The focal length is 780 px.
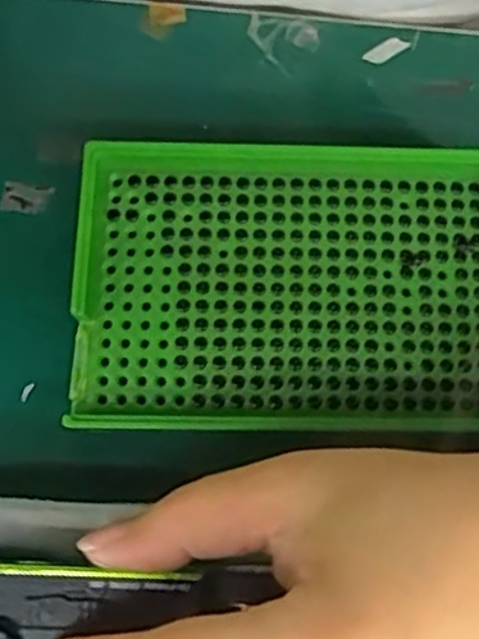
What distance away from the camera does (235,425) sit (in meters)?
0.242

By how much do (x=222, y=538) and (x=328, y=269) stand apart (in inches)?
3.83

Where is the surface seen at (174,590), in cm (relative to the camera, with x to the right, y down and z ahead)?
(-1.6, 6.8, 20.0)

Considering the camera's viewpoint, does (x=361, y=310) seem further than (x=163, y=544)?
Yes

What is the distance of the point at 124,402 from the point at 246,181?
8.2cm

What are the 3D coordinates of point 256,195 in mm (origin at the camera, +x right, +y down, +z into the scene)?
(6, -41, 257)

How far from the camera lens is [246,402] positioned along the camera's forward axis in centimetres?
24.5

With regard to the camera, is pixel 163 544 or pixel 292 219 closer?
pixel 163 544

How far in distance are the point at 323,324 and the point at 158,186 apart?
72 mm

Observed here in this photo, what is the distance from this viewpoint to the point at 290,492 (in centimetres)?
18.6

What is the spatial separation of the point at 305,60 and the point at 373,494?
17.0 centimetres

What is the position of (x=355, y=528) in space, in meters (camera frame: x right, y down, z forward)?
(0.025, 0.045, 0.169)

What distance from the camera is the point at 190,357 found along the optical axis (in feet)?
0.813

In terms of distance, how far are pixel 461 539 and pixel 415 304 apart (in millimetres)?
98

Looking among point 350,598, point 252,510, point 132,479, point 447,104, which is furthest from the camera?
point 447,104

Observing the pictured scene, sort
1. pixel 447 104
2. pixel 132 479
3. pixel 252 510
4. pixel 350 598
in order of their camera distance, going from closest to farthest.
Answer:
1. pixel 350 598
2. pixel 252 510
3. pixel 132 479
4. pixel 447 104

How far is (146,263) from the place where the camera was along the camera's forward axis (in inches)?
10.02

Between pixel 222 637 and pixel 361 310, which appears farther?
pixel 361 310

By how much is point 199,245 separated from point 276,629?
0.134 m

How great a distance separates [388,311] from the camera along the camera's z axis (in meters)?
0.248

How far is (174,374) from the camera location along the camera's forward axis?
24.7cm

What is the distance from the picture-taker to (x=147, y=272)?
254 mm

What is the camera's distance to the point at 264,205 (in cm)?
25.6
